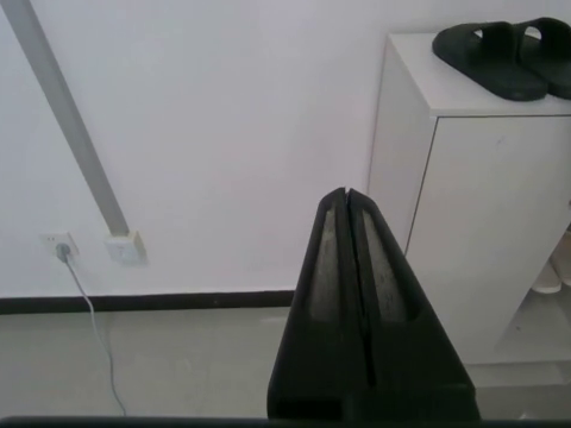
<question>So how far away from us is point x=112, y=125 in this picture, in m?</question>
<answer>Approximately 0.721 m</answer>
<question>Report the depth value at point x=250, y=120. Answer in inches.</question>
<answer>Approximately 28.3 in</answer>
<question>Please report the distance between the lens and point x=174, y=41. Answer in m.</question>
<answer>Approximately 0.629 m</answer>
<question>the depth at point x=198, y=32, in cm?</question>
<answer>Approximately 62.2 cm</answer>
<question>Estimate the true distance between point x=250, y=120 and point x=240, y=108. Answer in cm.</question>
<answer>Approximately 2.8 cm</answer>
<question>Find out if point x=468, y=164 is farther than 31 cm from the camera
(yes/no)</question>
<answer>Yes</answer>
